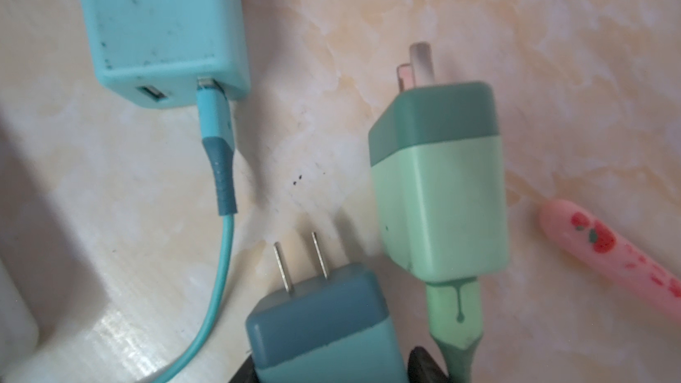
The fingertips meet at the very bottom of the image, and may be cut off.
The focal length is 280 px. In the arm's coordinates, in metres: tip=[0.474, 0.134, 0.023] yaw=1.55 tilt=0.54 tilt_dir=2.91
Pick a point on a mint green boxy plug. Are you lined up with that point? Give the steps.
Mint green boxy plug: pixel (439, 202)
Going straight down, the gripper lands at: (339, 366)
Offset right in the image ≈ 0.021 m
Offset up in the image ≈ 0.050 m
Image right, in the arm's axes = (cos(yaw), sin(yaw)) = (cos(1.55), sin(1.55)) = (0.021, 1.000)
Image up, in the arm's axes = (-sin(yaw), cos(yaw)) = (-1.000, 0.021)
Move = offset right · image right + offset up · image up = 0.021 · (0.021, 1.000) + 0.050 · (-1.000, 0.021) = (-0.050, 0.022) m
Goal = tip + move = (0.474, 0.134) + (-0.050, 0.022) = (0.424, 0.156) m
Distance to move = √((-0.050)² + 0.022²) = 0.055 m
Lined up (within 0.02 m)? 0.055 ≥ 0.02, so no
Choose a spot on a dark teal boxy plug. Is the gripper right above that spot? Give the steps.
Dark teal boxy plug: pixel (328, 356)
Going straight down, the gripper lands at: (339, 366)
Offset right in the image ≈ -0.005 m
Offset up in the image ≈ 0.010 m
Image right, in the arm's axes = (cos(yaw), sin(yaw)) = (cos(1.55), sin(1.55)) = (0.021, 1.000)
Image up, in the arm's axes = (-sin(yaw), cos(yaw)) = (-1.000, 0.021)
Move = offset right · image right + offset up · image up = -0.005 · (0.021, 1.000) + 0.010 · (-1.000, 0.021) = (-0.010, -0.005) m
Goal = tip + move = (0.474, 0.134) + (-0.010, -0.005) = (0.464, 0.129) m
Distance to move = √((-0.010)² + (-0.005)²) = 0.011 m
Lined up (within 0.02 m)? 0.011 < 0.02, so yes
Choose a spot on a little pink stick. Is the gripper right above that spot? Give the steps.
Little pink stick: pixel (637, 271)
Going straight down, the gripper lands at: (339, 366)
Offset right in the image ≈ 0.108 m
Offset up in the image ≈ 0.030 m
Image right, in the arm's axes = (cos(yaw), sin(yaw)) = (cos(1.55), sin(1.55)) = (0.021, 1.000)
Image up, in the arm's axes = (-sin(yaw), cos(yaw)) = (-1.000, 0.021)
Move = offset right · image right + offset up · image up = 0.108 · (0.021, 1.000) + 0.030 · (-1.000, 0.021) = (-0.028, 0.109) m
Goal = tip + move = (0.474, 0.134) + (-0.028, 0.109) = (0.446, 0.243) m
Distance to move = √((-0.028)² + 0.109²) = 0.113 m
Lined up (within 0.02 m)? 0.113 ≥ 0.02, so no
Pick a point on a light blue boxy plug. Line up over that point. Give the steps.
Light blue boxy plug: pixel (167, 35)
Going straight down, the gripper lands at: (339, 366)
Offset right in the image ≈ -0.051 m
Offset up in the image ≈ 0.093 m
Image right, in the arm's axes = (cos(yaw), sin(yaw)) = (cos(1.55), sin(1.55)) = (0.021, 1.000)
Image up, in the arm's axes = (-sin(yaw), cos(yaw)) = (-1.000, 0.021)
Move = offset right · image right + offset up · image up = -0.051 · (0.021, 1.000) + 0.093 · (-1.000, 0.021) = (-0.094, -0.049) m
Goal = tip + move = (0.474, 0.134) + (-0.094, -0.049) = (0.380, 0.085) m
Distance to move = √((-0.094)² + (-0.049)²) = 0.106 m
Already lined up (within 0.02 m)? 0.106 ≥ 0.02, so no
